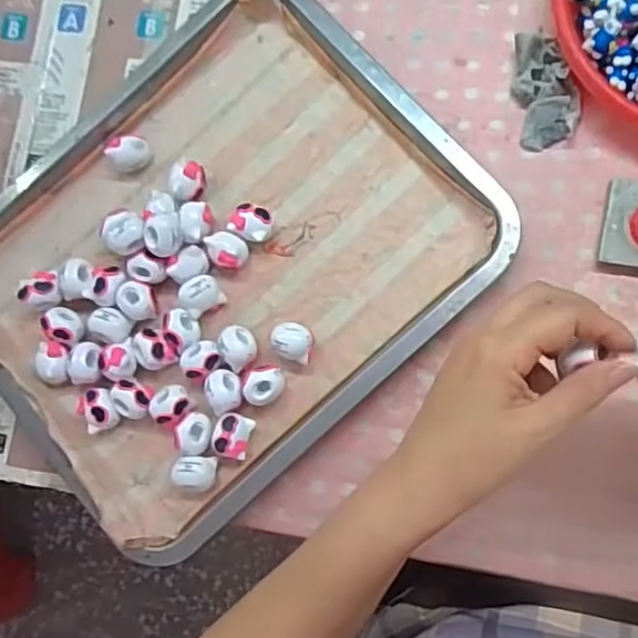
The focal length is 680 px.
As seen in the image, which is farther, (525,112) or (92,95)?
(92,95)

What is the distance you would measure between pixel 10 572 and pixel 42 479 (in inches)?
32.87

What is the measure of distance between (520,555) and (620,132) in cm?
25.7

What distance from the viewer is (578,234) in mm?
398

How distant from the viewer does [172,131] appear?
1.547 ft

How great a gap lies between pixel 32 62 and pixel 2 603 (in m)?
1.008

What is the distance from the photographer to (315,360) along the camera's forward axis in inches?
16.73

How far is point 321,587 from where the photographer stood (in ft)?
1.001

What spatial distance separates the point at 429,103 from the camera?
0.431 metres

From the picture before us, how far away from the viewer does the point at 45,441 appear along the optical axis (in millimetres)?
436

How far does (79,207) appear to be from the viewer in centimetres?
47.3

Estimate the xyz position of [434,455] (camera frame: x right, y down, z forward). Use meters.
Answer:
(0.052, 0.061, 0.295)

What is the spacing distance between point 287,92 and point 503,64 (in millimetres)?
138

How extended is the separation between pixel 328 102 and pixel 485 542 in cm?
28.9

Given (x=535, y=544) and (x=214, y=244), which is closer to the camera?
(x=535, y=544)

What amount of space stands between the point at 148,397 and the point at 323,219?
0.155 metres

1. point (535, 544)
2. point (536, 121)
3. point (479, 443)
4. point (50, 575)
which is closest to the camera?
point (479, 443)

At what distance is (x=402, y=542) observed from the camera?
301mm

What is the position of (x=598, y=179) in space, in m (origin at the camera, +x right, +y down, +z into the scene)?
(0.170, -0.083, 0.399)

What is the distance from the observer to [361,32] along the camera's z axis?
1.481 feet

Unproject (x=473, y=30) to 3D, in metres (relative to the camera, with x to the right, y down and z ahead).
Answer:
(0.100, -0.182, 0.435)

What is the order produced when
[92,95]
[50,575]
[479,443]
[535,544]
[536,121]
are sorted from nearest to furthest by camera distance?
[479,443]
[535,544]
[536,121]
[92,95]
[50,575]

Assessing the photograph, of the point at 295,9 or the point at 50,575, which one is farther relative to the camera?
the point at 50,575
